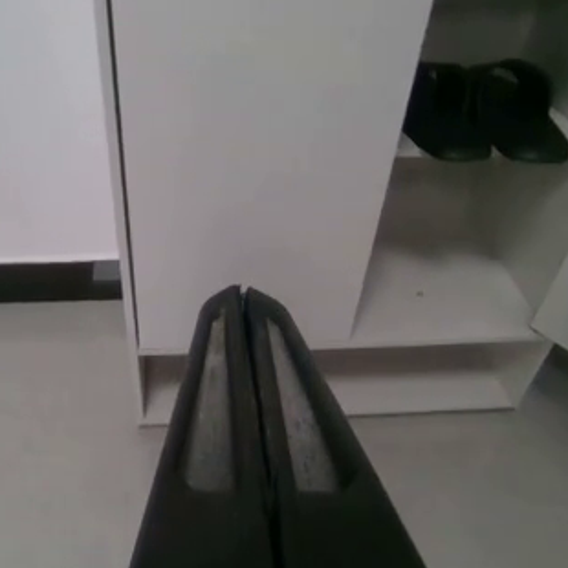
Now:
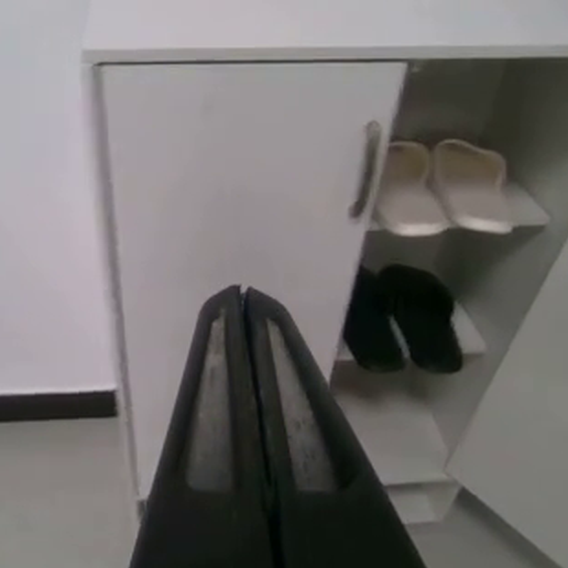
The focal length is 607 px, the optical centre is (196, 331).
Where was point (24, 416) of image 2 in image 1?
[7, 296]
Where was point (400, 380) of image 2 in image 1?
[464, 240]
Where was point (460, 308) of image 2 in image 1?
[558, 106]
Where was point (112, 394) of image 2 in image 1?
[112, 267]
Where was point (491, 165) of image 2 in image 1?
out of view
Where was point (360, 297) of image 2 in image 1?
[423, 91]
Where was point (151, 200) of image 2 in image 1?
out of view
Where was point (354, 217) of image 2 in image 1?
out of view
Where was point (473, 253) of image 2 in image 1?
out of view
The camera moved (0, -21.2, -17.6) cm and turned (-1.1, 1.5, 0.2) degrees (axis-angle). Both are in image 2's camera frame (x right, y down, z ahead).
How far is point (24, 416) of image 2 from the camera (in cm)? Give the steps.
Match in image 1: (7, 296)
Lens distortion: small
Corrected for the turn = (7, 296) rotated by (1.1, -1.5, -0.2) degrees = (-11, 285)
Shift in y = 285 - 416 = -131 px
Pixels from centre = 285 - 331 = -46 px
Depth = (focal length * move down - pixels from centre * move ahead) / shift = (607 * (-21.2) - (-46) * (-17.6)) / (-131) = (-12868.4 - 809.6) / (-131) = -13678 / (-131) = 104.4 cm
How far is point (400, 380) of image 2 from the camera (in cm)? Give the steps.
Match in image 1: (464, 240)
Lens distortion: small
Corrected for the turn = (464, 240) rotated by (1.1, -1.5, -0.2) degrees = (446, 228)
Shift in y = 228 - 380 = -152 px
Pixels from centre = 228 - 331 = -103 px
Depth = (focal length * move down - pixels from centre * move ahead) / shift = (607 * (-21.2) - (-103) * (-17.6)) / (-152) = (-12868.4 - 1812.8) / (-152) = -14681.2 / (-152) = 96.6 cm
